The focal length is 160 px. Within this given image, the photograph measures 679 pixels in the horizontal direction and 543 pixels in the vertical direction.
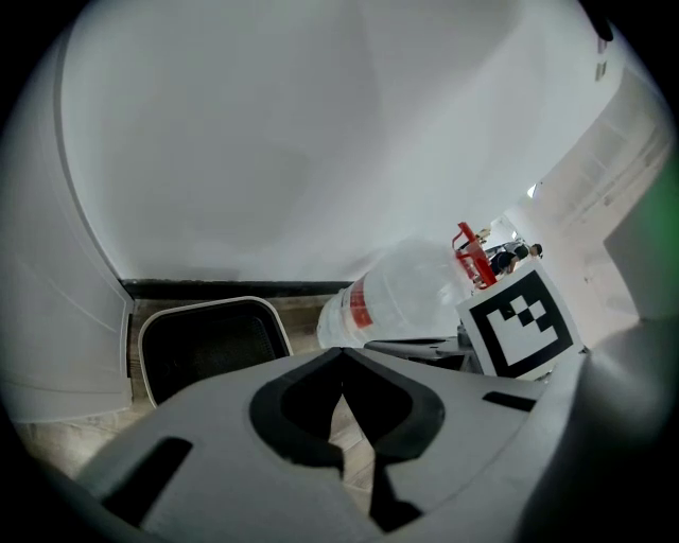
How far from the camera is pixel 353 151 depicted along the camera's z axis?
19.7 cm

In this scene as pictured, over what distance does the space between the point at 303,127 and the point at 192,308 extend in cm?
31.9

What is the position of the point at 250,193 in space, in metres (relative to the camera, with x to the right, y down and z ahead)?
(-0.129, -0.113, 0.202)

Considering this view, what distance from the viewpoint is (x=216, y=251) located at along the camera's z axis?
0.267 meters

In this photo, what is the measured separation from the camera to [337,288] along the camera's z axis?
626 millimetres

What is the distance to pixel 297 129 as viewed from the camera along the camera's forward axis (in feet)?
0.496

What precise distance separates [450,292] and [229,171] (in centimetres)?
41.4

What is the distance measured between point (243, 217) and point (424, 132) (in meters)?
0.324

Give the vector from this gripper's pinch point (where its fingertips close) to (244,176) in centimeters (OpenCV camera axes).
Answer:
(-13.5, -18.0, 6.7)

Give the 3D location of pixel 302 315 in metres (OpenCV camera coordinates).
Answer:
(-0.129, 0.157, 0.540)

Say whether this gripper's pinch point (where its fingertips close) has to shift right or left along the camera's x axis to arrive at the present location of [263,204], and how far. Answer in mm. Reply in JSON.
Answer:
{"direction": "left", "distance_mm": 127}

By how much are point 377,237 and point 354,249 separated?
6.8cm

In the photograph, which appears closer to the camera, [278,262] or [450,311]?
[450,311]

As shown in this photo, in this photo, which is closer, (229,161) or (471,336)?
(471,336)

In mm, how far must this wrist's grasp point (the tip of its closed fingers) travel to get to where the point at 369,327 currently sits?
274

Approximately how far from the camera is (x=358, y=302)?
40.3cm

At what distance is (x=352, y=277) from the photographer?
584 millimetres

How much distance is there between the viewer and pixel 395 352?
13.8 centimetres

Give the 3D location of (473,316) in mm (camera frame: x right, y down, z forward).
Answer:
(90, 31, 87)

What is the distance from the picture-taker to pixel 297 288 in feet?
1.676

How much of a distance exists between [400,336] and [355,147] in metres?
0.358

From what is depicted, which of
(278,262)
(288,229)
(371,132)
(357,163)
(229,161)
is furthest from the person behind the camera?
(278,262)

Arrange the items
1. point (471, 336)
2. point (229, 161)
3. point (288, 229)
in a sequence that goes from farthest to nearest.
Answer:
point (288, 229) > point (229, 161) > point (471, 336)

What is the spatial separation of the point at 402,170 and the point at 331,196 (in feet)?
0.450

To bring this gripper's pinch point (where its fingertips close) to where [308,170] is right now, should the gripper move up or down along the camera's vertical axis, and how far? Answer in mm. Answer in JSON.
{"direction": "up", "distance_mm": 197}

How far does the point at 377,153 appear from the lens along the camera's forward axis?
0.208m

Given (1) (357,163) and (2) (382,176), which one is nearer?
(1) (357,163)
